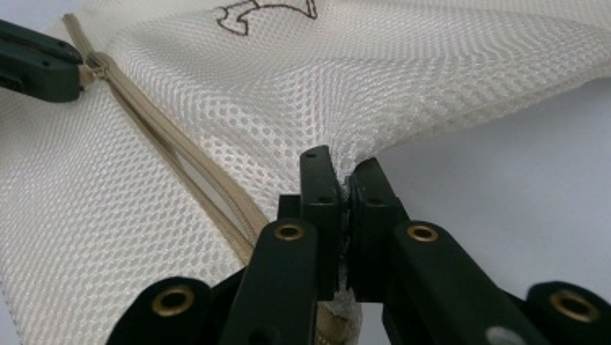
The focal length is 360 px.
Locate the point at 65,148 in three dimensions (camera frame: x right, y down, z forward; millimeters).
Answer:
(-115, -11, 168)

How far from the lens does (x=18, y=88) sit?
0.16 m

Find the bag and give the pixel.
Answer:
(416, 59)

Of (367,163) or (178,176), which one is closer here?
(367,163)

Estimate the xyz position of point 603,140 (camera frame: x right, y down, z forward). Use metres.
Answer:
(0.162, -0.017, 0.192)

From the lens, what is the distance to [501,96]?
125 millimetres

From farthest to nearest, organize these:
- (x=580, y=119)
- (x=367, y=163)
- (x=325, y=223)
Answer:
(x=580, y=119) → (x=367, y=163) → (x=325, y=223)

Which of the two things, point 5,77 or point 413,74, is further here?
point 5,77

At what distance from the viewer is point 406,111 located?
0.11 m

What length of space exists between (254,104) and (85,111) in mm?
94

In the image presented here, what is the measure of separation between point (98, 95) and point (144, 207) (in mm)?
81

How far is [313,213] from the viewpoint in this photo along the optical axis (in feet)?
0.26

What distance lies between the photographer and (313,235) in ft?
0.23

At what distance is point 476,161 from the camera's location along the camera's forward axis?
19.8 centimetres

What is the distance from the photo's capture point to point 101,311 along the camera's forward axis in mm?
107

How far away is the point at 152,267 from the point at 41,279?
0.155ft

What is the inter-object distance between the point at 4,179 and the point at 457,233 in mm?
226

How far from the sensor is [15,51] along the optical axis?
155 millimetres
